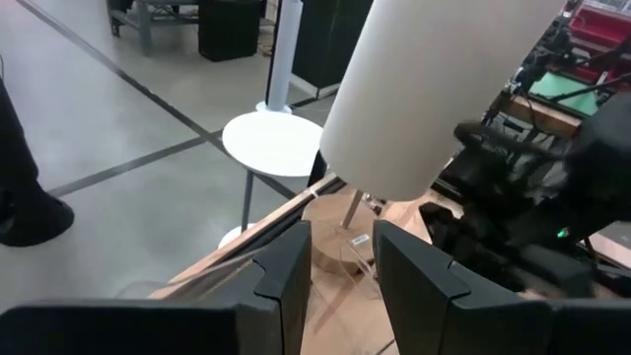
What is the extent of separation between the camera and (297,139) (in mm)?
1136

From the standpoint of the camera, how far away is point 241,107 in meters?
2.616

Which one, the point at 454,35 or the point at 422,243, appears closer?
the point at 422,243

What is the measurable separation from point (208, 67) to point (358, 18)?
1.499 metres

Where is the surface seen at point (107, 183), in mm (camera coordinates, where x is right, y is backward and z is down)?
(-1118, -1689, 21)

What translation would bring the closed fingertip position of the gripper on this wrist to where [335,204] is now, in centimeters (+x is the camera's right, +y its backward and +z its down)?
(2.1, -43.1, 2.2)

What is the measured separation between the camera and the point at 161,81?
8.836ft

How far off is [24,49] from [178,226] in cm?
241.8

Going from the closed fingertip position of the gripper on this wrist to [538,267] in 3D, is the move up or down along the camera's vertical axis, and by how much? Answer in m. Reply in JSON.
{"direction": "down", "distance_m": 0.037}

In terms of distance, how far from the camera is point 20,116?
196.8 centimetres

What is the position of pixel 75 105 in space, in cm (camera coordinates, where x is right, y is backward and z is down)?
(-167.7, -218.8, -52.0)

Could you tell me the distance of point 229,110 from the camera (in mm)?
2546

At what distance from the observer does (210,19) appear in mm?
3019

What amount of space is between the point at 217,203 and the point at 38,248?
0.766 meters

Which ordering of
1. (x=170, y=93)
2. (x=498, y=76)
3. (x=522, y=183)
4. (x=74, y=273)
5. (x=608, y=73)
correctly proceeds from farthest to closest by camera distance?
(x=170, y=93) → (x=608, y=73) → (x=74, y=273) → (x=498, y=76) → (x=522, y=183)

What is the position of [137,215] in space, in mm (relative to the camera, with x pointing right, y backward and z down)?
(-887, -1564, 175)

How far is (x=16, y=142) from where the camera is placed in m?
1.130

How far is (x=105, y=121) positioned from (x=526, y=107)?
2.444m

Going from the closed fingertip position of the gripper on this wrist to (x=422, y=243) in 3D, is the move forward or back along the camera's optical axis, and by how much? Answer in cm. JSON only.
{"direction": "back", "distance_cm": 2.3}

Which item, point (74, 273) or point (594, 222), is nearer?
point (594, 222)

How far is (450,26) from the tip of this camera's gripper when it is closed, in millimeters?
214

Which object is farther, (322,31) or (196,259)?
(322,31)

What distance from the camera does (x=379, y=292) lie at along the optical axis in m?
0.466

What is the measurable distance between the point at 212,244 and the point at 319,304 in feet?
3.987

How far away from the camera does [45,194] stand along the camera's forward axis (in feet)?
4.414

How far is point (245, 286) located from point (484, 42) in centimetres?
26.8

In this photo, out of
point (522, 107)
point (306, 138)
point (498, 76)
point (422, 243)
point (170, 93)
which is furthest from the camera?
point (170, 93)
